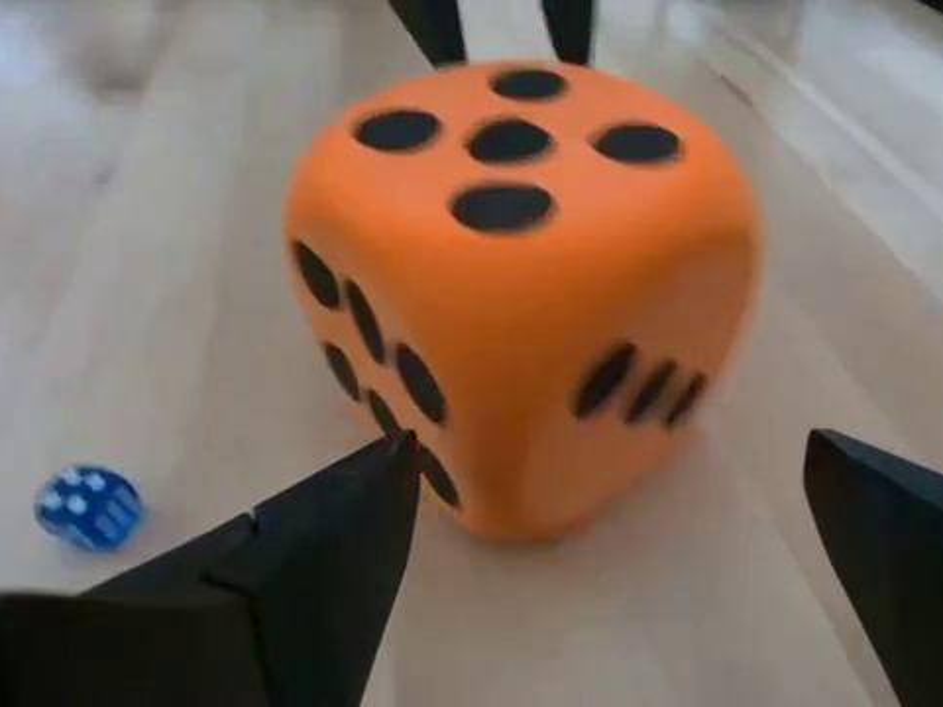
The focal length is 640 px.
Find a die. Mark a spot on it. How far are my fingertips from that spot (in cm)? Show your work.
Where the fingertips would meet: at (623, 461), depth ≈ 10.9 cm
Die: at (521, 222), depth ≈ 10.0 cm
Forward = object depth - fingertip depth = 10.0 - 10.9 = -0.9 cm
Right of the fingertips ≈ -1.7 cm
Down from the fingertips ≈ -3.9 cm
Total distance = √(forward² + right² + down²) = √((-0.9)² + (-1.7)² + (-3.9)²) = 4.3 cm
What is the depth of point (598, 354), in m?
0.11
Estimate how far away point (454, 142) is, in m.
0.12
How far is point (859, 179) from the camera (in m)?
0.27
